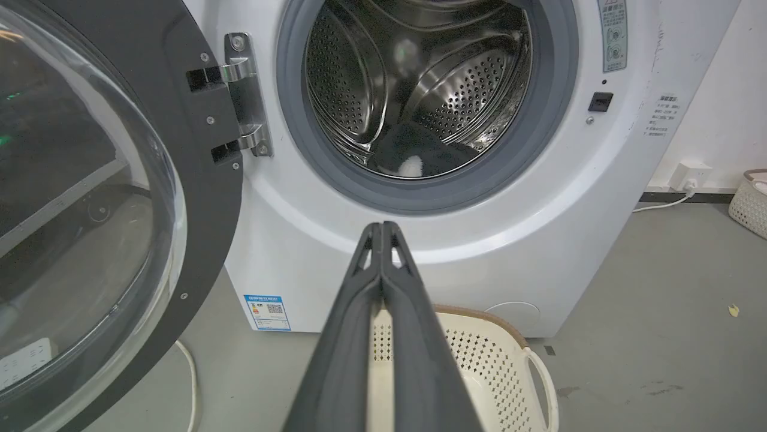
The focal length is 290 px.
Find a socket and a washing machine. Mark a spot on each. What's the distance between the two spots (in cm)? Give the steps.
Socket: at (693, 170), depth ~ 91.1 cm
Washing machine: at (230, 128), depth ~ 31.0 cm
Difference across the image ~ 119.2 cm
Depth difference = 91.1 - 31.0 = 60.1 cm
Straight-line distance = sqrt(difference across the image**2 + depth difference**2) = sqrt(119.2**2 + 60.1**2) = 133.5 cm
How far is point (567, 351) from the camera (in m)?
0.58
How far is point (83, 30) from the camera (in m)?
0.19
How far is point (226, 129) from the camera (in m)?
0.31
